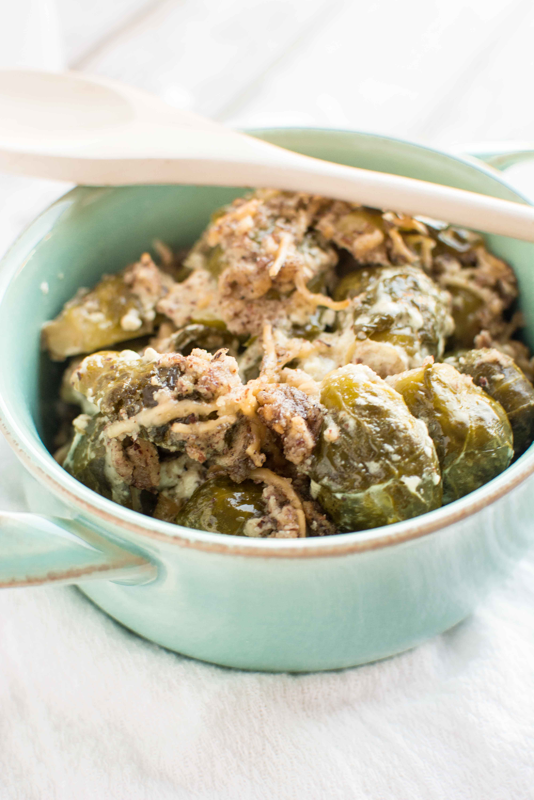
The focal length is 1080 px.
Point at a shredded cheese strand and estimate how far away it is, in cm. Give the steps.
Pixel: (285, 490)
Opposite edges: (262, 467), (305, 535)
Size in the image = sqrt((305 - 262)^2 + (535 - 467)^2) = 80 px
Real size ≈ 1.8 cm
Depth = focal length * real size / size in the image = 1080 * 1.8 / 80 = 24.3 cm
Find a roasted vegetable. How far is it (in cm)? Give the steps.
Pixel: (371, 453)
Opposite edges: (347, 365), (390, 521)
Size in the image = sqrt((390 - 347)^2 + (521 - 365)^2) = 162 px
Real size ≈ 3.5 cm
Depth = focal length * real size / size in the image = 1080 * 3.5 / 162 = 23.3 cm
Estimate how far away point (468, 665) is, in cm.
26.6
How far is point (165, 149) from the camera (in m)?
0.295
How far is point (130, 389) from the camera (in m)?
0.243
